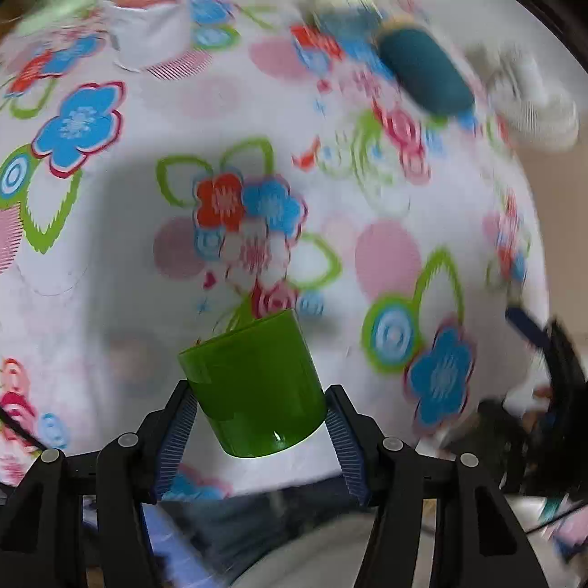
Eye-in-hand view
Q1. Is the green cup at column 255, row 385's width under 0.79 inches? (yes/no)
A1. no

